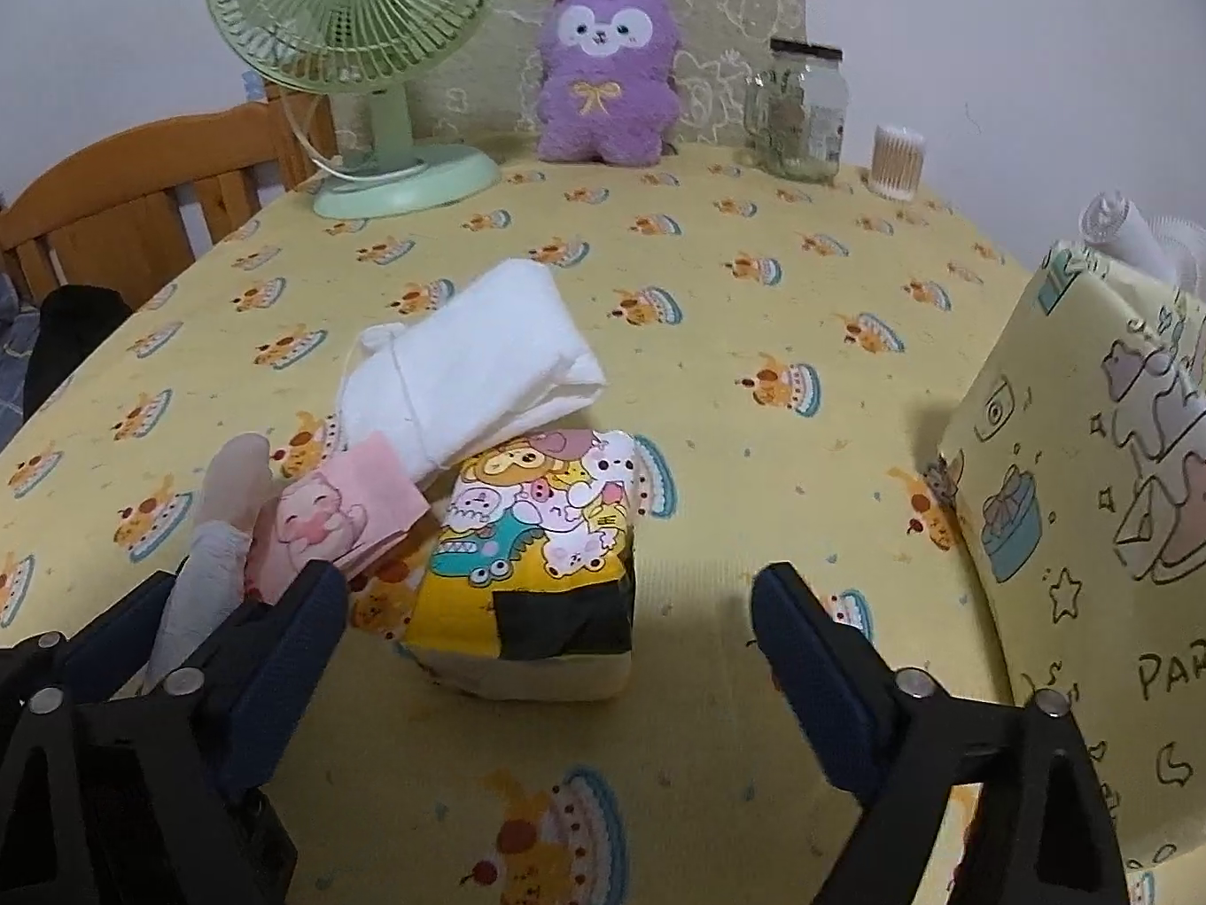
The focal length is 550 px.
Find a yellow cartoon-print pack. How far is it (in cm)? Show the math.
Position in the image: (536, 563)
Endpoints: (428, 560), (634, 568)
Apparent size = √((634 - 428)² + (568 - 560)²) = 206 px
True size ≈ 5.0 cm
Depth = focal length × true size / apparent size = 550 × 5.0 / 206 = 13.3 cm
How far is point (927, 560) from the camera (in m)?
0.14
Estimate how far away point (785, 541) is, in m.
0.15
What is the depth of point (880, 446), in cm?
18.2
